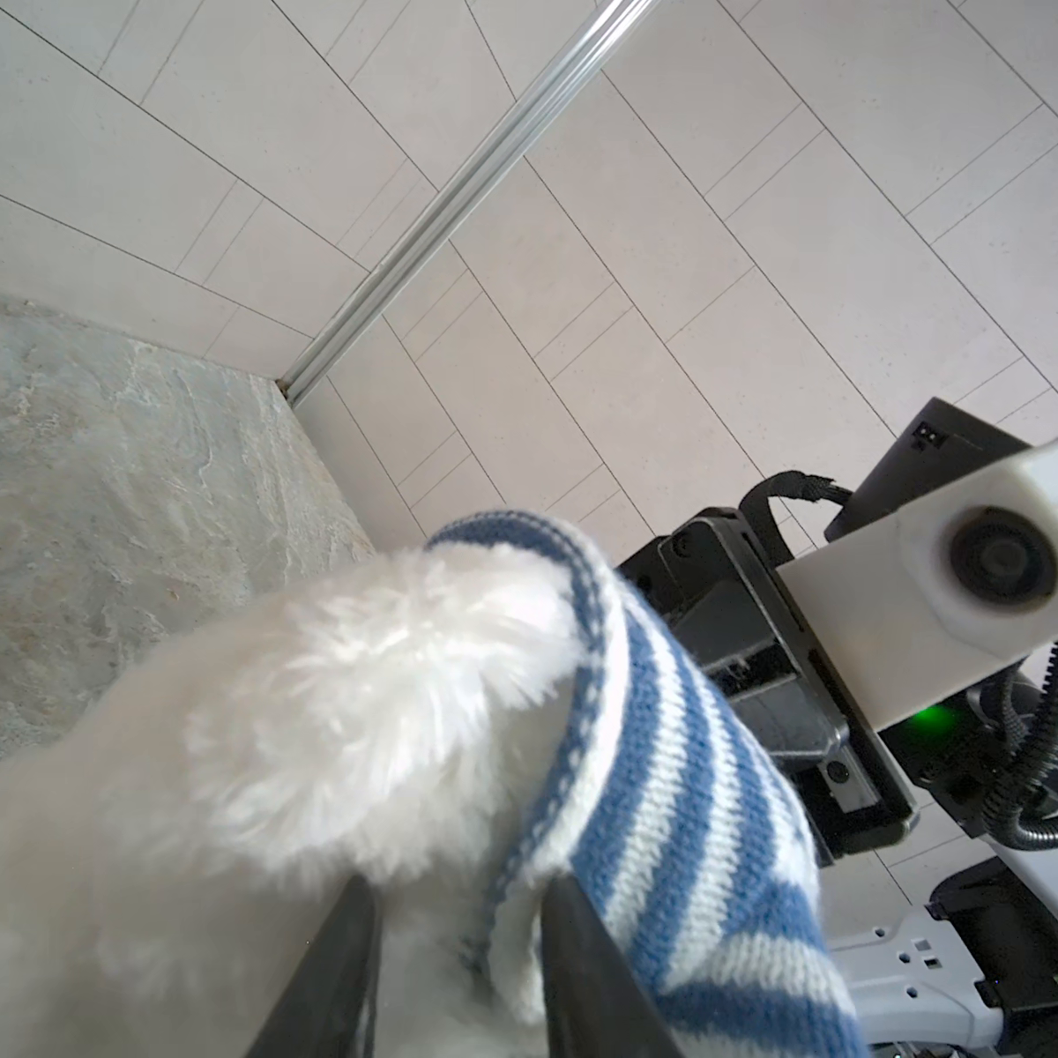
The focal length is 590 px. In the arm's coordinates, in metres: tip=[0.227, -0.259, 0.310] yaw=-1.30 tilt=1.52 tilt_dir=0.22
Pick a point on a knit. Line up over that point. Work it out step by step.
Knit: pixel (667, 813)
Where the gripper would land: (454, 905)
Error right in the picture ≈ 0.012 m
Error up in the picture ≈ 0.004 m
Picture right, in the arm's axes = (cos(yaw), sin(yaw)) = (cos(-1.30), sin(-1.30)) = (0.267, -0.964)
Picture up, in the arm's axes = (-sin(yaw), cos(yaw)) = (0.964, 0.267)
Move = error right * picture right + error up * picture up = 0.012 * (0.267, -0.964) + 0.004 * (0.964, 0.267) = (0.007, -0.011) m
Goal = tip + move = (0.227, -0.259) + (0.007, -0.011) = (0.234, -0.270) m
Length of the move = sqrt(0.007^2 + (-0.011)^2) = 0.013 m
Lined up before the move (within 0.02 m)? 0.013 < 0.02, so yes
